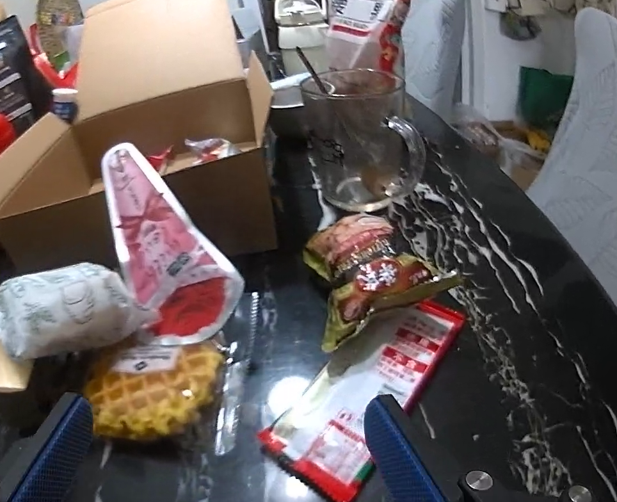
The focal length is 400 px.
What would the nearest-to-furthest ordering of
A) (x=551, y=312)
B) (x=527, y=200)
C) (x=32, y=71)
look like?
(x=551, y=312) < (x=527, y=200) < (x=32, y=71)

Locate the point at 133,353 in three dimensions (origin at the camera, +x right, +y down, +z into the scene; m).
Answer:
(-0.100, 0.059, 0.205)

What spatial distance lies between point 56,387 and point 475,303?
28.2 cm

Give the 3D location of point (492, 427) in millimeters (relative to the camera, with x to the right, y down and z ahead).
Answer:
(104, 90, 182)

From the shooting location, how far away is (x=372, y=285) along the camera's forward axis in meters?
0.212

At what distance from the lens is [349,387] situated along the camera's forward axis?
0.200 meters

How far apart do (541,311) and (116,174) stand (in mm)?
312

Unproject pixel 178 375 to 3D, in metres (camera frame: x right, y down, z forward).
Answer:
(-0.068, 0.066, 0.193)

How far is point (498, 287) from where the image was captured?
0.262m

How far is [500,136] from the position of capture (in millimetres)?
1919

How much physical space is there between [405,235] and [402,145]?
0.074 metres

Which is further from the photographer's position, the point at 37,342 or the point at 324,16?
the point at 324,16

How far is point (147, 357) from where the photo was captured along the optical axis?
20.2 centimetres

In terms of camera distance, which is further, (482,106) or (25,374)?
(482,106)

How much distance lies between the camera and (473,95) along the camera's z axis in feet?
6.318

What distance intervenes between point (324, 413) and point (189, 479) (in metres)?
0.078

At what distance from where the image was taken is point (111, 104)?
1.422ft

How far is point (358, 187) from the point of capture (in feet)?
1.079

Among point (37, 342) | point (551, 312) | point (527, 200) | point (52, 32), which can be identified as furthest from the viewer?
point (52, 32)

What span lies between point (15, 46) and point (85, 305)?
1.475 ft

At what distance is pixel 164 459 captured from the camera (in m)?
0.181

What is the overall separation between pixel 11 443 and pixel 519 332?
13.52 inches

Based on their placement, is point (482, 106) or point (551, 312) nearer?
point (551, 312)
